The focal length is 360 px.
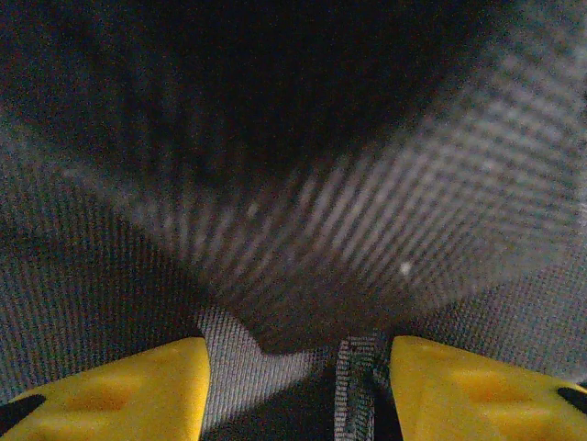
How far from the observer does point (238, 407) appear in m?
0.10

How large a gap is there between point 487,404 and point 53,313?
0.289ft

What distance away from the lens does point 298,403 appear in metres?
0.11

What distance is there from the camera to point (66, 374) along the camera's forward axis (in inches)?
3.29

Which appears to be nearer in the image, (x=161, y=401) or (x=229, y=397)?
(x=161, y=401)

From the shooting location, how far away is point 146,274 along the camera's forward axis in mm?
80

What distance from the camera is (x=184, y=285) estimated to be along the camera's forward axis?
8.3 cm

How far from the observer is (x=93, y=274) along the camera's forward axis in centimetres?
7.7

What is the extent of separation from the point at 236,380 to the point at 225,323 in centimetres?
2.1

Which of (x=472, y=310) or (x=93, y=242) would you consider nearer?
(x=93, y=242)

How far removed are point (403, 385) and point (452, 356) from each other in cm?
1.4

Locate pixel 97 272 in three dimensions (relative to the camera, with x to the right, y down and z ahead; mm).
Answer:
(-42, 11, 77)

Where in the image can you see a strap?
(353, 386)

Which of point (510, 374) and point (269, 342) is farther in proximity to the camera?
point (269, 342)

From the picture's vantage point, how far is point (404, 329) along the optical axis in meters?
0.10

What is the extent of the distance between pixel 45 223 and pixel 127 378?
0.114 feet

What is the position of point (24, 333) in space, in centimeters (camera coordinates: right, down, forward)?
(-5.9, 2.5, 7.8)

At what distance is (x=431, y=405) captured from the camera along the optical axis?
0.221 feet
